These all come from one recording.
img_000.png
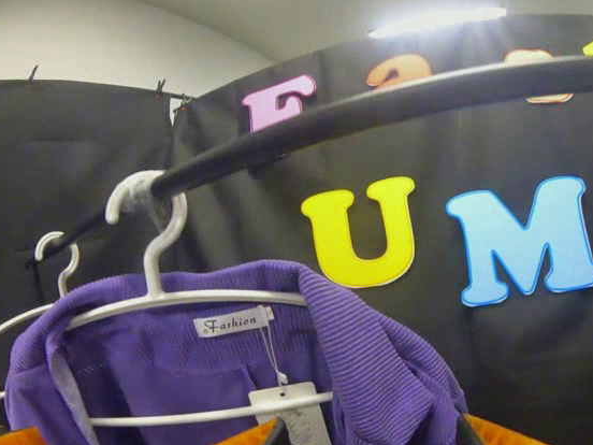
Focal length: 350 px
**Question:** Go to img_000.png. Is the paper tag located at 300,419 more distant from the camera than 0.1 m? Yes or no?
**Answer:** Yes

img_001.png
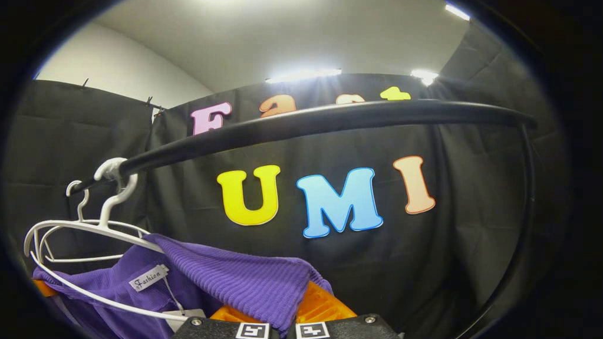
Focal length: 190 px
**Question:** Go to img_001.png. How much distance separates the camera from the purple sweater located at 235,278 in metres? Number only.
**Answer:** 0.093

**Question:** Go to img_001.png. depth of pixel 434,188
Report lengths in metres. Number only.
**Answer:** 0.777

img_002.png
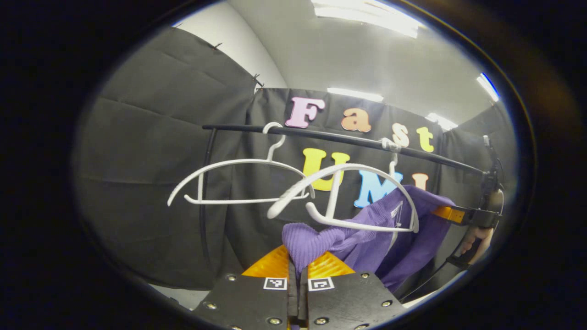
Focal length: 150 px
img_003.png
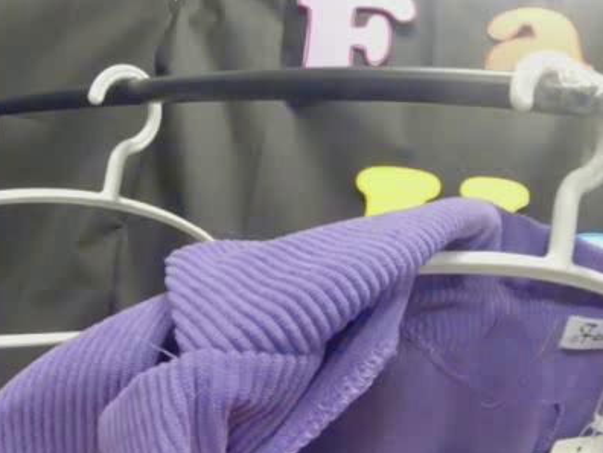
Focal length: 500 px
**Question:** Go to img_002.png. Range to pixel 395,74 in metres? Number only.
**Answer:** 1.567

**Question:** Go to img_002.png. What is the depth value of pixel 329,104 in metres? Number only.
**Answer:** 1.105

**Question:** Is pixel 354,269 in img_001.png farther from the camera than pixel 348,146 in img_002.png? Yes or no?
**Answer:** No

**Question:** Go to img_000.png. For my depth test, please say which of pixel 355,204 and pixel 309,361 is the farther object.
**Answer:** pixel 355,204

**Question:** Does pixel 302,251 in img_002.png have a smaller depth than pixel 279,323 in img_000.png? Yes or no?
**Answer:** Yes

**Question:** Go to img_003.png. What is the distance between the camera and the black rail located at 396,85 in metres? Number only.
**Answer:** 0.224

